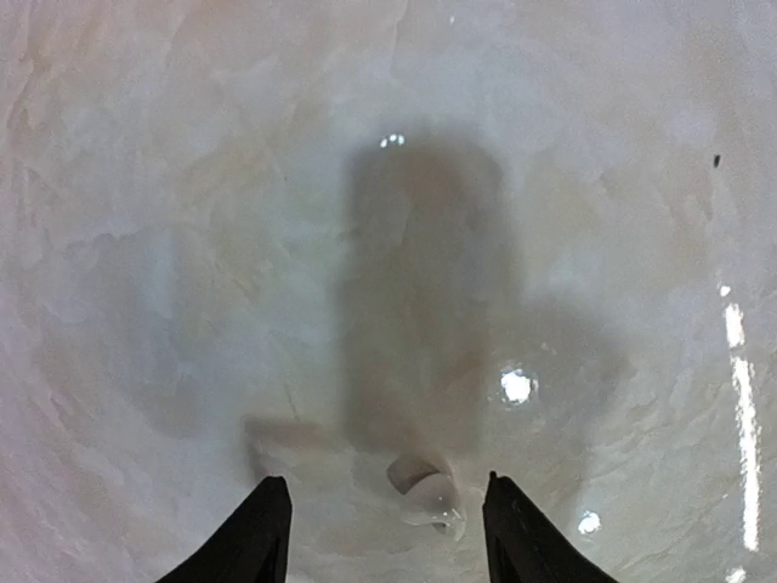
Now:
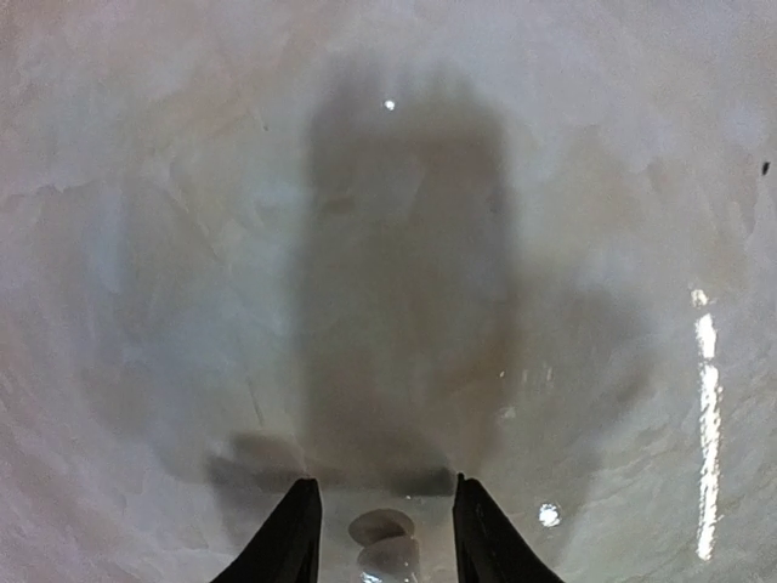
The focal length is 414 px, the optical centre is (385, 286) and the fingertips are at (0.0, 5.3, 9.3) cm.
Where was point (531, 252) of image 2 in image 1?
[505, 258]
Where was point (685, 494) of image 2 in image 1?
[686, 468]
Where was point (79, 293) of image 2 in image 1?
[137, 322]
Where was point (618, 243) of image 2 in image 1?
[580, 245]
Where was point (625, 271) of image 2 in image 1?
[591, 268]
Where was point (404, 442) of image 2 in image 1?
[418, 424]
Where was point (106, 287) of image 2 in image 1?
[161, 315]
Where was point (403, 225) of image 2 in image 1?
[399, 246]
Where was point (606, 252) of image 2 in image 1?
[570, 253]
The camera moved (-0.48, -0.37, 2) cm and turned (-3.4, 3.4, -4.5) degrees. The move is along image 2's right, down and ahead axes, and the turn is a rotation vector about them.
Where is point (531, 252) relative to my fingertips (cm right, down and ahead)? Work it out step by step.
Match in image 1: (505, 258)
Lens distortion: small
Corrected for the turn = (505, 258) rotated by (3.4, -3.4, 4.5) degrees = (482, 242)
Disparity in x = 482 - 531 = -49 px
Pixels from centre = 482 - 385 = 97 px
Depth = (focal length · move right - pixels from centre · move ahead) / disparity = (414 · (-0.48) - 97 · 2) / (-49) = (-198.72 - 194) / (-49) = -392.72 / (-49) = 8.0 cm
Right of the camera ≈ 3.0 cm
Down from the camera ≈ -0.7 cm
From the fingertips = (right, down, depth) - fingertips = (3.0, -0.7, 8.0) - (0.0, 5.3, 9.3) = (3.0, -6.0, -1.3) cm
Would the fingertips close on that exact spot? no
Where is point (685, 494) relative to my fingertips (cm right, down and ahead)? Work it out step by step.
Match in image 1: (686, 468)
Lens distortion: too large to triangulate
Depth ≈ 10.3 cm
Right of the camera ≈ 10.3 cm
Down from the camera ≈ 7.1 cm
From the fingertips = (right, down, depth) - fingertips = (10.3, 7.1, 10.3) - (0.0, 5.3, 9.3) = (10.3, 1.8, 1.0) cm
Would the fingertips close on that exact spot? no
